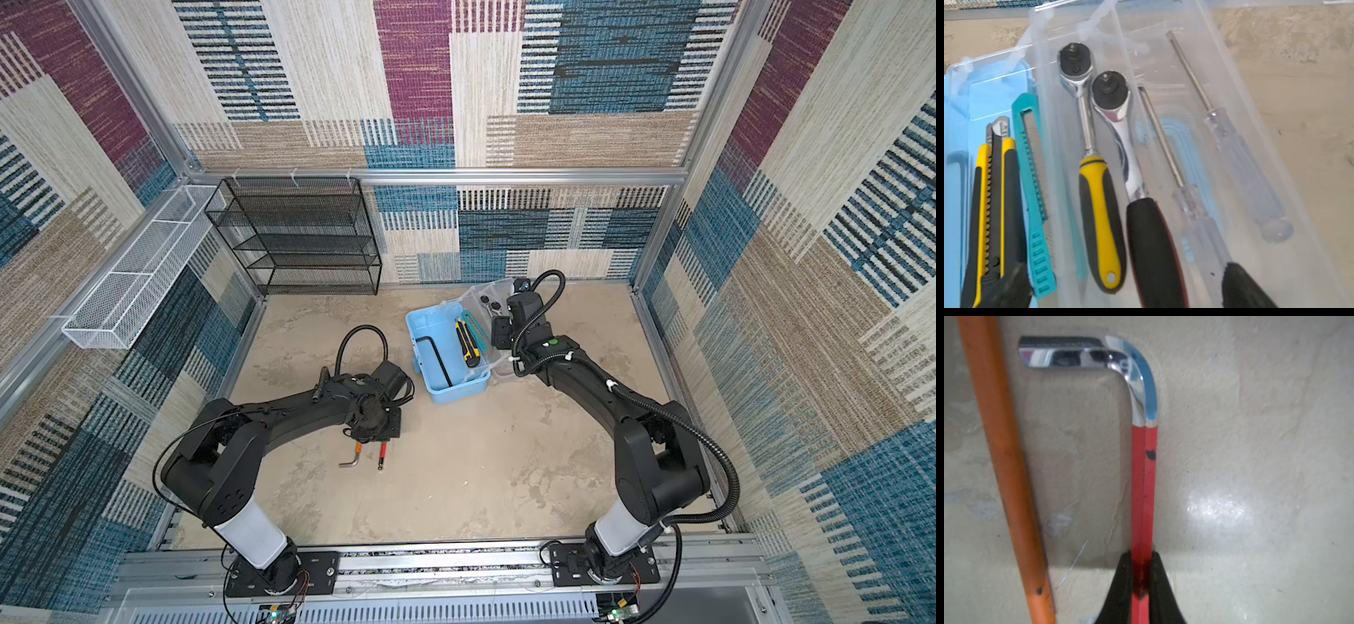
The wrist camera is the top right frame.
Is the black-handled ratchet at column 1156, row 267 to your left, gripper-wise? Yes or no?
no
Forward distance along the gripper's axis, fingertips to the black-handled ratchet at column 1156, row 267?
3.0 centimetres
